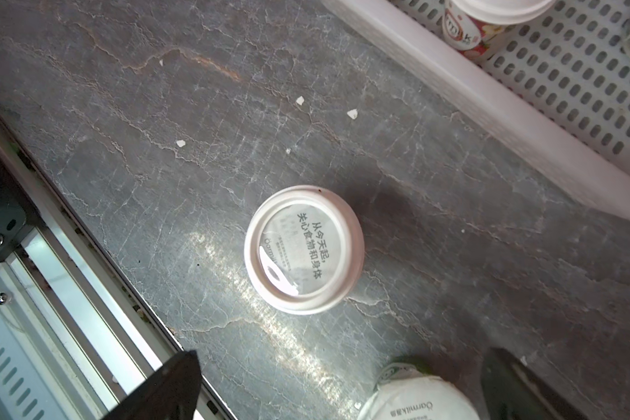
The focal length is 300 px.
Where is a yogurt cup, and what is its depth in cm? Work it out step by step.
Pixel: (303, 236)
Opposite edges: (244, 249), (364, 249)
Span in the image = 364 - 244 = 120 px
True span: about 6.9 cm
Distance from the camera = focal length * true span / span in the image = 300 * 6.9 / 120 = 17.2 cm
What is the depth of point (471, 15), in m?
0.181
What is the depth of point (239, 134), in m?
0.272
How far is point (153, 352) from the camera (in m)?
0.257
